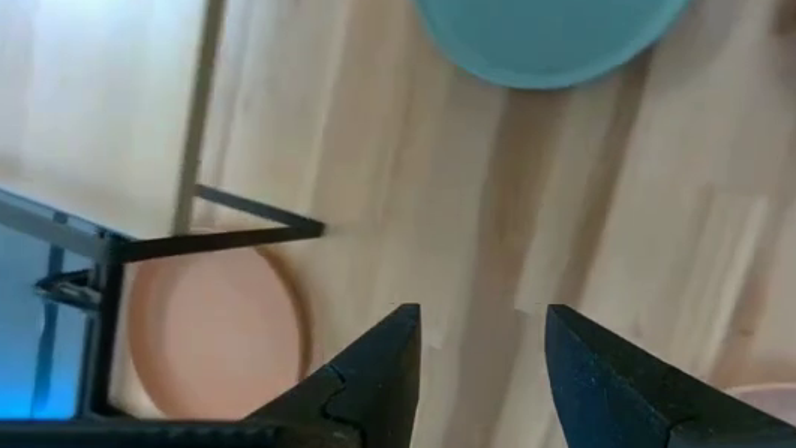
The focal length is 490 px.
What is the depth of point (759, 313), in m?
0.297
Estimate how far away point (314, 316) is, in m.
0.398
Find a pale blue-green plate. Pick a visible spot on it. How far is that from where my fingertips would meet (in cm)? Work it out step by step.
Where the fingertips would meet: at (490, 327), depth ≈ 11.0 cm
Pale blue-green plate: at (540, 27), depth ≈ 32.3 cm
Ahead = object depth − fingertip depth = 32.3 − 11.0 = 21.3 cm
Right of the fingertips ≈ 5.3 cm
Down from the fingertips ≈ -16.3 cm
Total distance = √(ahead² + right² + down²) = √(21.3² + 5.3² + (-16.3)²) = 27.3 cm
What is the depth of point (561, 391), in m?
0.094
